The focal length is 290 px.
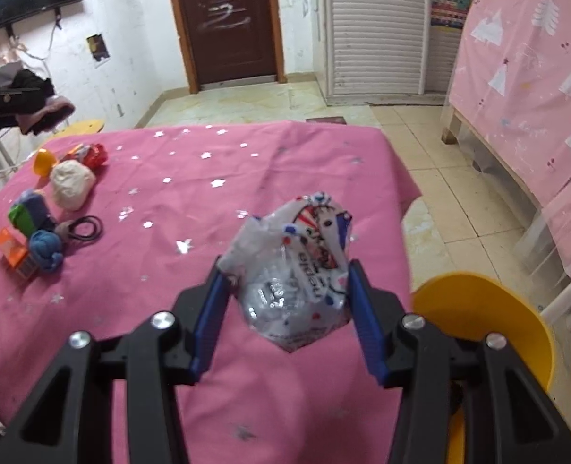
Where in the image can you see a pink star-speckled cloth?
(235, 164)

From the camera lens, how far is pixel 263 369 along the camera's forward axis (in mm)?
151

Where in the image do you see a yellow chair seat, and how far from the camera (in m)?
(486, 311), 0.294 m

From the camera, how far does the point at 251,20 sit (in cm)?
195.4

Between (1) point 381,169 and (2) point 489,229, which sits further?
(2) point 489,229

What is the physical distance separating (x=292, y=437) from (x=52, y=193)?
31.1 centimetres

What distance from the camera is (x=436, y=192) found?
127.3 centimetres

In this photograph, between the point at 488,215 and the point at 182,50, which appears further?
the point at 182,50

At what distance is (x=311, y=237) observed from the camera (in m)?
0.109

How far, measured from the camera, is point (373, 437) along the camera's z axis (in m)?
0.119

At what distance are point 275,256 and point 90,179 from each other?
271 mm

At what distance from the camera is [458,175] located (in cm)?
133.8

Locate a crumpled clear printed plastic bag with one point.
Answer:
[297, 273]

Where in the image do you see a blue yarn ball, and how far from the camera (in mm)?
(45,249), 189 mm

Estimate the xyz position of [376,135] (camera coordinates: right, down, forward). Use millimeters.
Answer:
(100, -104, 295)

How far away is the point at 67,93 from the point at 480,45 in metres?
2.165

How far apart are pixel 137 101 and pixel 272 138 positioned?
2.164m

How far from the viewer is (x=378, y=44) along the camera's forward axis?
157.5cm

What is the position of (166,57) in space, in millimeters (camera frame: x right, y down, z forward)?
(-1073, -1516, 2096)

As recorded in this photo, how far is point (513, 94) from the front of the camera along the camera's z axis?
0.863 meters

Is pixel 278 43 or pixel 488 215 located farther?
pixel 278 43
